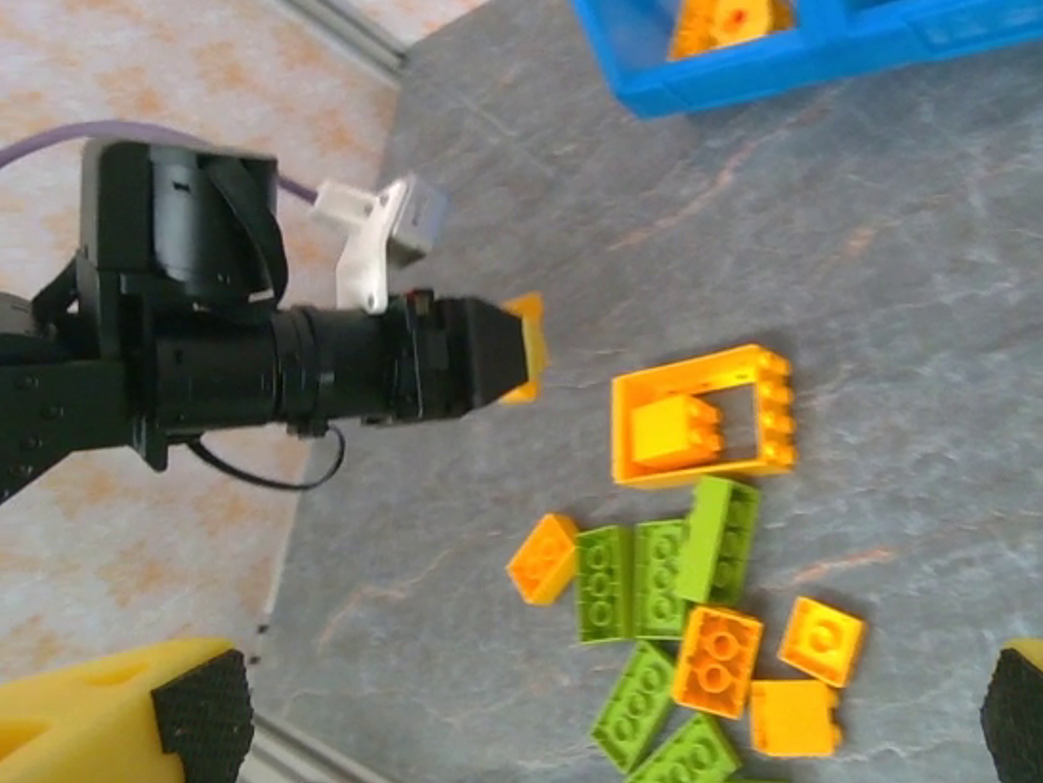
width across the small orange brick seen at (543, 564) (inches):
1.5
the blue bin camera distance (inches):
14.7
longest side of the small orange brick seen at (543, 564) (inches):
2.2
